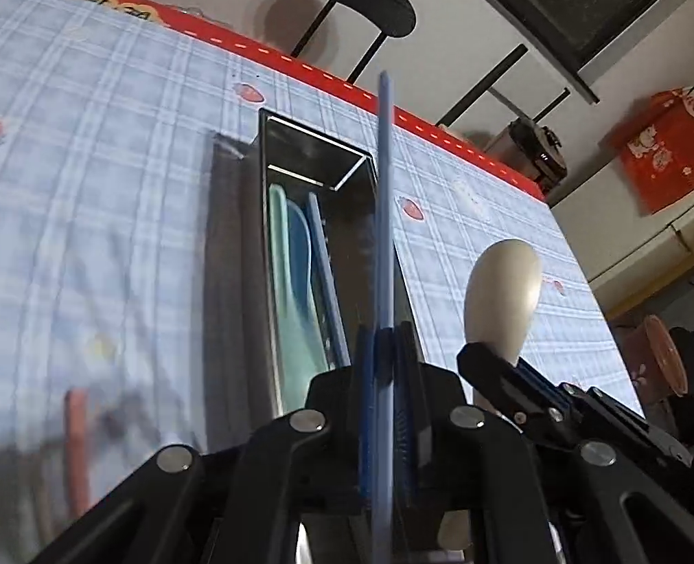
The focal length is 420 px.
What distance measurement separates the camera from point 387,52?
3.831 feet

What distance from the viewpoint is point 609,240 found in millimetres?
1581

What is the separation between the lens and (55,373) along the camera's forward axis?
149 millimetres

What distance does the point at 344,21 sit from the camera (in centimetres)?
102.6

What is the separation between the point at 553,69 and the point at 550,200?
2.628ft

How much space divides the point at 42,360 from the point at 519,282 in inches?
8.36

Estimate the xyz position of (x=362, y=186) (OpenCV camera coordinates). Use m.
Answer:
(0.011, -0.070, 0.303)

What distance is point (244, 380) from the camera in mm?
206

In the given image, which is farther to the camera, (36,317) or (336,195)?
(336,195)

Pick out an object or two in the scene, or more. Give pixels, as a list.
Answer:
- long metal utensil tray (250, 275)
- blue chopstick (384, 207)

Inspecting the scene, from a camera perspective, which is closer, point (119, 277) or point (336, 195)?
point (119, 277)

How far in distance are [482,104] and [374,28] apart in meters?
0.559

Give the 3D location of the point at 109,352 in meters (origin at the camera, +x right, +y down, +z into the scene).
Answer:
(-0.109, 0.035, 0.171)

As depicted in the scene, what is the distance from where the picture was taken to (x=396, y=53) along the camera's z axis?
1.173 meters

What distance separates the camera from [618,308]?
181.7cm

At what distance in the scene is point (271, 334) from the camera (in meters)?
0.184

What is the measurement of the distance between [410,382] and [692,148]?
191.4 cm

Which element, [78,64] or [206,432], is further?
[78,64]
